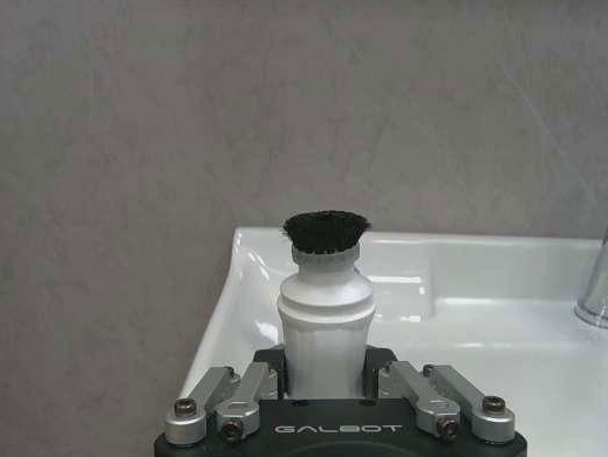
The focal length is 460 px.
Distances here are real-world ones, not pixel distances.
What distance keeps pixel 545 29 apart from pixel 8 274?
64.3cm

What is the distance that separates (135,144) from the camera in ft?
1.620

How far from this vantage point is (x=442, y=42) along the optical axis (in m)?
0.475

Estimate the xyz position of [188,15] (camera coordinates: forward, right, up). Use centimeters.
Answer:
(46.4, -11.5, 21.0)

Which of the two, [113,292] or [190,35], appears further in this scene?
[113,292]

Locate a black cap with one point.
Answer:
(327, 232)

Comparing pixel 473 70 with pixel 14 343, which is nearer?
pixel 473 70

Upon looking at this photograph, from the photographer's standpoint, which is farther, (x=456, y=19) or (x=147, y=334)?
(x=147, y=334)

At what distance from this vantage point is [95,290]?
0.535 meters

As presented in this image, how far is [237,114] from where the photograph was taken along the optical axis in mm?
489

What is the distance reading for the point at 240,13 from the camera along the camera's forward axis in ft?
1.524

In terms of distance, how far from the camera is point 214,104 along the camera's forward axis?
48.6 cm

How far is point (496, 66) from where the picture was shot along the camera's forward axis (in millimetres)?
482

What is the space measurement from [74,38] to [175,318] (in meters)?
0.318

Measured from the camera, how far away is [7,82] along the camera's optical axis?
474mm

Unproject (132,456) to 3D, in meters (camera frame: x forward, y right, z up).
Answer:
(0.599, -0.231, -0.308)

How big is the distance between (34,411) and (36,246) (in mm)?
229

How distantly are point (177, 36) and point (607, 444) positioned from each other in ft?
1.900
